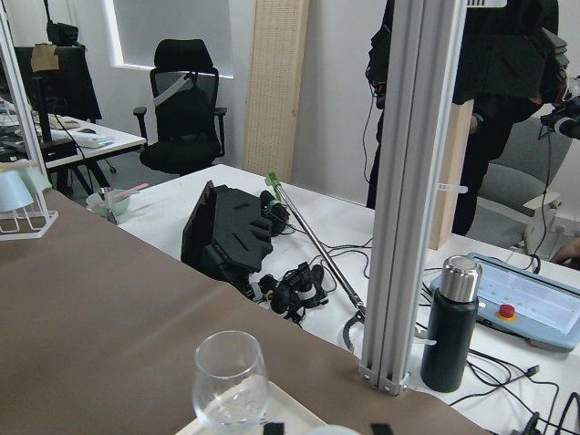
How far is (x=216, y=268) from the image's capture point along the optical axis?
902mm

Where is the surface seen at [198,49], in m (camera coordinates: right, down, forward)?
(-0.666, -1.220, 3.059)

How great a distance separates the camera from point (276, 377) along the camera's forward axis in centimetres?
63.1

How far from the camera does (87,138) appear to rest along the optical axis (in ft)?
6.965

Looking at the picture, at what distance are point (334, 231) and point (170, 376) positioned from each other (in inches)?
28.65

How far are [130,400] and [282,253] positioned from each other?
603 mm

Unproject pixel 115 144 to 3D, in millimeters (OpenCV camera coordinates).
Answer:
(-871, -364, 2105)

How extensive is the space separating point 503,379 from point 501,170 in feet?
5.174

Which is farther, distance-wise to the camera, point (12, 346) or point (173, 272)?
point (173, 272)

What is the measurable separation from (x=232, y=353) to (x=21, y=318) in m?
0.541

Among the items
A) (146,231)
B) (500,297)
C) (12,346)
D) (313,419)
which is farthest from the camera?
(146,231)

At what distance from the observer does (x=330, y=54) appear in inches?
103.27

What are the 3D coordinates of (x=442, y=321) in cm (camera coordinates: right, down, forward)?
(24.2, 16.5, 66.9)

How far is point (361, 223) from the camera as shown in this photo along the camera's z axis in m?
1.308

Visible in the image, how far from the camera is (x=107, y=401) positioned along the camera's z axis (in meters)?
0.599

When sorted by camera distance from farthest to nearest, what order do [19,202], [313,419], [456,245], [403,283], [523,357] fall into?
1. [456,245]
2. [19,202]
3. [523,357]
4. [313,419]
5. [403,283]

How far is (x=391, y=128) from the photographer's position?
17.98 inches

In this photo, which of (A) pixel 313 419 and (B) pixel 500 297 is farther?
(B) pixel 500 297

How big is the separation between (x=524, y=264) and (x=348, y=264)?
0.443 m

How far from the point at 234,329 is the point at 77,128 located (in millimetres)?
1996

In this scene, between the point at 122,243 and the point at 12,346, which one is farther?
the point at 122,243

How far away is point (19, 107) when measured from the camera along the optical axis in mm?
1172

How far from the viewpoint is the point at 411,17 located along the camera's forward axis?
40.1 centimetres
